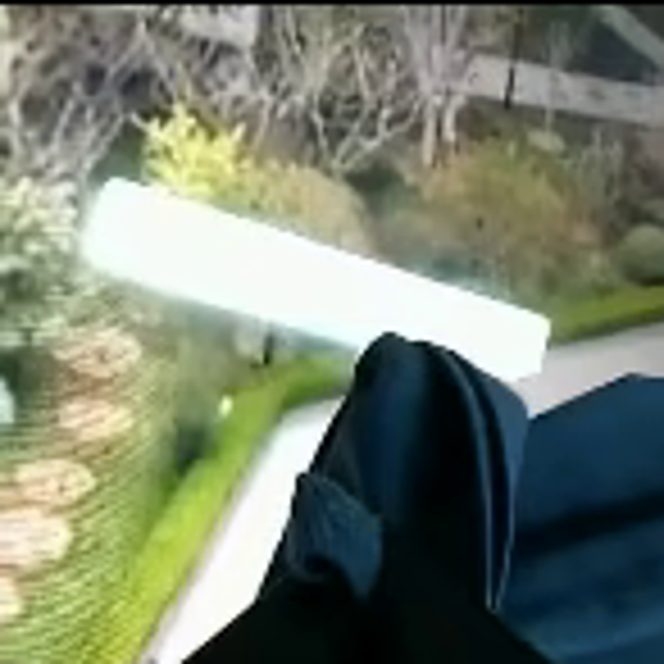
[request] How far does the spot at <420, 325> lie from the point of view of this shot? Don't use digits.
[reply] twenty-six centimetres
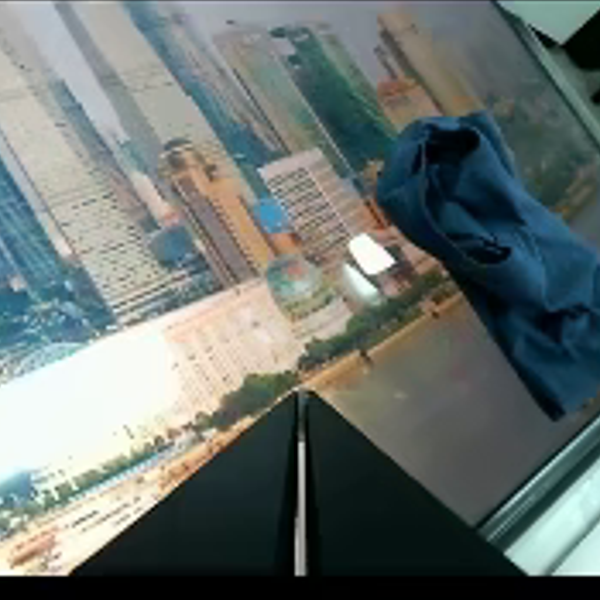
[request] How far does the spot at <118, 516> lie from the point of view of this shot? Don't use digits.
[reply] fifty-four centimetres
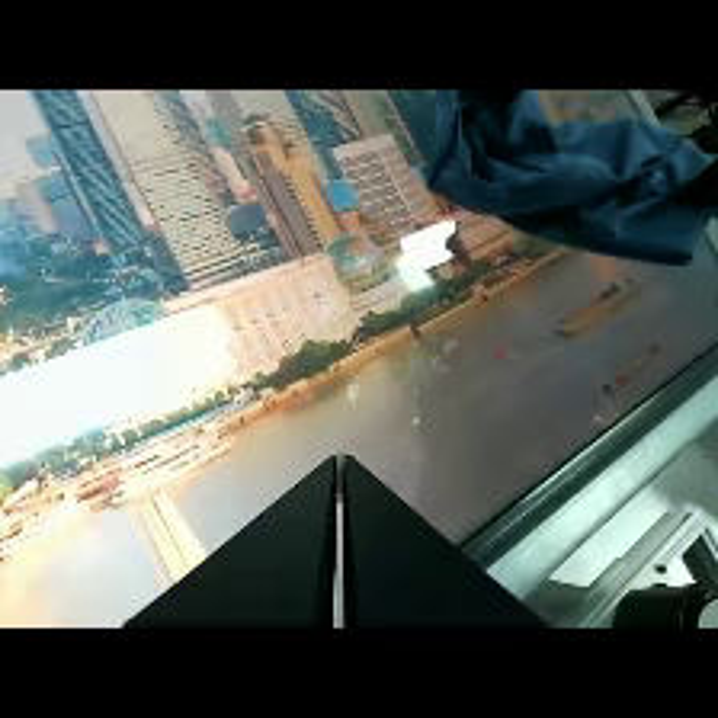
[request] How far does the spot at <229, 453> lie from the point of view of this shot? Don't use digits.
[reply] fifty-seven centimetres
